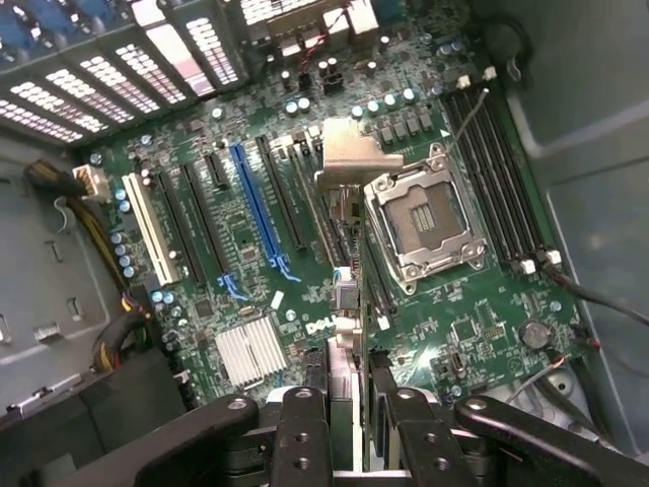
[request] Does the right half of the photo contain less or more of the CPU socket than the left half?
[reply] more
[request] If the camera fired its flash, would the CPU socket catch more of that light than the gpu?
[reply] no
[request] In top-left-origin pixel coordinates, is the y of the gpu minus the y of the CPU socket positive or negative?
[reply] positive
